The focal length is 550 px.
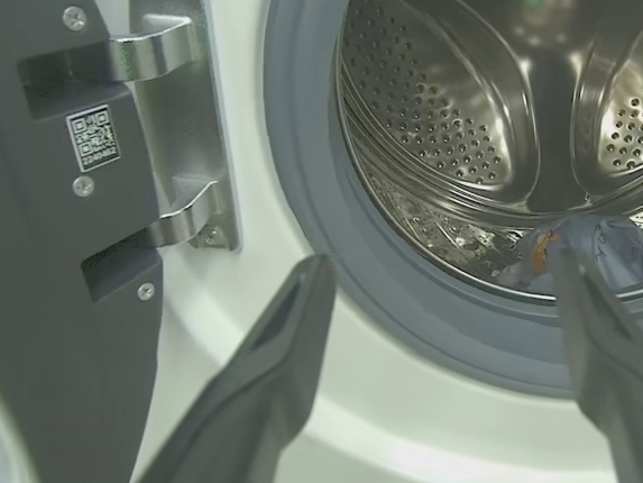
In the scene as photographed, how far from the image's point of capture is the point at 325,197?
0.27 metres

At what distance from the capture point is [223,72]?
24.0 centimetres

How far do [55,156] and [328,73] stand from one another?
0.327ft

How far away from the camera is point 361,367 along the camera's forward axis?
0.33 m

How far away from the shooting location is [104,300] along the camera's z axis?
238 millimetres

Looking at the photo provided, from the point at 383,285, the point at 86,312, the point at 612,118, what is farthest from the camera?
the point at 612,118

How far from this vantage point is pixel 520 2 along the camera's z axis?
0.48 m

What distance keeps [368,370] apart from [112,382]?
0.13 metres

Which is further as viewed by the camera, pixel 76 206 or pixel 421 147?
pixel 421 147

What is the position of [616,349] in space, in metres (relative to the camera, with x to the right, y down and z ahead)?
(0.043, 0.017, 0.078)

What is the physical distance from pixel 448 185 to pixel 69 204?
46.0cm

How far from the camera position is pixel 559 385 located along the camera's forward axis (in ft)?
1.03

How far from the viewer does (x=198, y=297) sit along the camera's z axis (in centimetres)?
31.8

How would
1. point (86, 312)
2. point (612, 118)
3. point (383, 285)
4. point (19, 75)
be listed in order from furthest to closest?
point (612, 118)
point (383, 285)
point (86, 312)
point (19, 75)

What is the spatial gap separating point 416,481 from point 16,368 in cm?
24.2

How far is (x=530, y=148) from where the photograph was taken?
57.4 centimetres

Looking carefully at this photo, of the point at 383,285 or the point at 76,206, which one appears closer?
the point at 76,206

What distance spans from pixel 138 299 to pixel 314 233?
7.8 centimetres

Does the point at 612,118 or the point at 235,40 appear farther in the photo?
the point at 612,118

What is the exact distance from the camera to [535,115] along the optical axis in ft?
1.81

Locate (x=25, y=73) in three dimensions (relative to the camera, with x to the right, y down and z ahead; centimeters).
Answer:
(-8.7, -5.1, 18.4)

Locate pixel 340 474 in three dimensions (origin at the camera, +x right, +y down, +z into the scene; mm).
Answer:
(14, 141, 368)

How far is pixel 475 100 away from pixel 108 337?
1.400 feet
